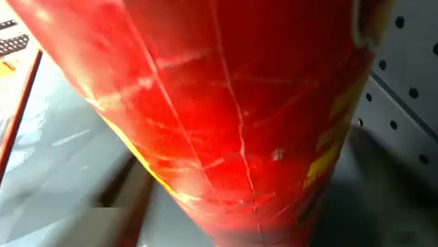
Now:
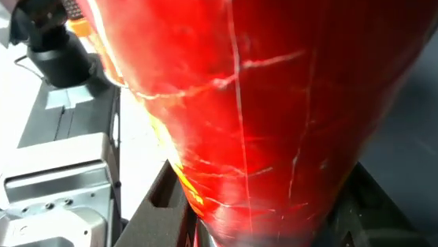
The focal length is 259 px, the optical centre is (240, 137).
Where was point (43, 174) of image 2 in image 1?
out of view
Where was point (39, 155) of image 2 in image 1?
out of view
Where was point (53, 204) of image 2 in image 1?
out of view
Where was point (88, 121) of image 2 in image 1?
out of view
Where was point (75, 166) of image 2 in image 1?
out of view
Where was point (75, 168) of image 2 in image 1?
out of view
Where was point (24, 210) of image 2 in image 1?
out of view
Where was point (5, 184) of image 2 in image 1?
out of view
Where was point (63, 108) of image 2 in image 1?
out of view
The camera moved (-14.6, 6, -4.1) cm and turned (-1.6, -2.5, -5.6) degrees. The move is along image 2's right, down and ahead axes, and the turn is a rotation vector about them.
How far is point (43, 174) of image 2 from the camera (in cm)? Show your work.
Match in image 1: out of view, so can't triangulate
Depth by eye ≈ 35.9 cm
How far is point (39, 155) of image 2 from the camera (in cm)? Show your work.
Match in image 1: out of view, so can't triangulate
Depth by eye ≈ 37.3 cm
